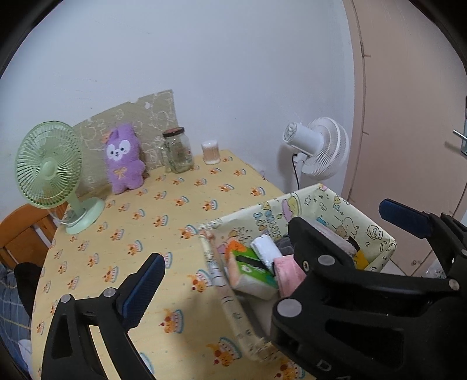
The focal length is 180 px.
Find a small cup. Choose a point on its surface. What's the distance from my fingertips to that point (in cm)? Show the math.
Where the fingertips would meet: pixel (234, 251), depth ~ 13.1 cm
Small cup: pixel (211, 156), depth ~ 58.5 cm
Forward = object depth - fingertip depth = 58.5 - 13.1 = 45.4 cm
Right of the fingertips ~ -7.9 cm
Down from the fingertips ~ -19.6 cm
Total distance = sqrt(forward**2 + right**2 + down**2) = sqrt(45.4**2 + (-7.9)**2 + (-19.6)**2) = 50.1 cm
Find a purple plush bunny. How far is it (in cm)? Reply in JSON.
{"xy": [125, 168], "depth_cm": 48.3}
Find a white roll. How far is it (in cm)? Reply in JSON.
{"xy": [263, 245], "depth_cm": 21.2}
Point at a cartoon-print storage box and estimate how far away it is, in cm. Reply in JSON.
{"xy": [317, 202], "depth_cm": 26.2}
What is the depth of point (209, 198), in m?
0.428
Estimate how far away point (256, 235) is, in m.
0.237
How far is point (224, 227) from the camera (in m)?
0.212
